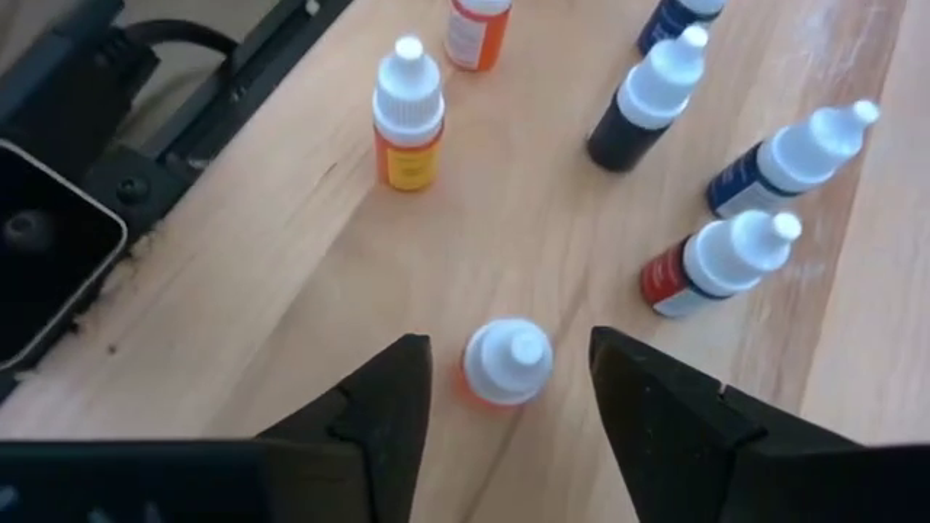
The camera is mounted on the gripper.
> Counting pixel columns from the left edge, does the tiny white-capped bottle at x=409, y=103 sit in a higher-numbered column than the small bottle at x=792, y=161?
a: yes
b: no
b
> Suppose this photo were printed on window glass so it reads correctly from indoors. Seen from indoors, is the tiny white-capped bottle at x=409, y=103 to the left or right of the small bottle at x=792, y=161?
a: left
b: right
a
